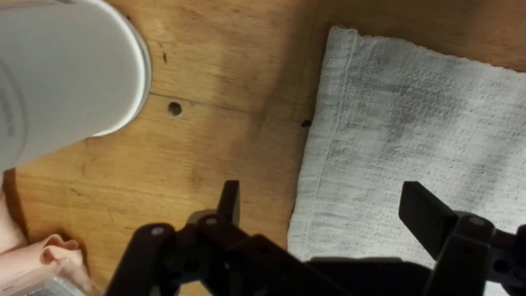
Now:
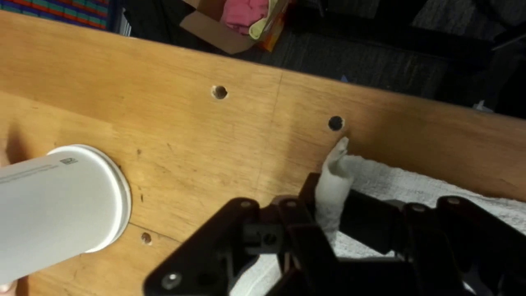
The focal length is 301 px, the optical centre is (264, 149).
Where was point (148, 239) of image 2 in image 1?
[177, 110]
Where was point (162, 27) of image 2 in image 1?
out of view
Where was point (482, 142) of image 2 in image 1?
out of view
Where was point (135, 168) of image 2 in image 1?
[152, 18]
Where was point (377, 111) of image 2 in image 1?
out of view
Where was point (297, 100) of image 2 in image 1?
out of view
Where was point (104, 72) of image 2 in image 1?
out of view
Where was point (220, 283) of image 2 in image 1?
on the gripper
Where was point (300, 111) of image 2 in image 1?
out of view
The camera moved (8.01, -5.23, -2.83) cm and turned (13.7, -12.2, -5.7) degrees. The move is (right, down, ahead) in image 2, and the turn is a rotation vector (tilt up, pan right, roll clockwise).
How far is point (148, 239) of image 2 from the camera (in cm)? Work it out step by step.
In image 1: (177, 110)
Lens distortion: small
Without the rotation = (177, 110) rotated by (-13.7, 12.2, 5.7) degrees = (244, 178)
Disparity in x = 244 - 148 = 96 px
Pixels from centre = 244 - 264 = -20 px
Depth = (focal length × move right - pixels from centre × move ahead) / disparity = (301 × 8.01 - (-20) × (-2.83)) / 96 = (2411.01 - 56.6) / 96 = 2354.41 / 96 = 24.5 cm
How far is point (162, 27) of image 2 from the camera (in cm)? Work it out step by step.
In image 1: out of view, so can't triangulate
Estimated depth ≈ 107.4 cm
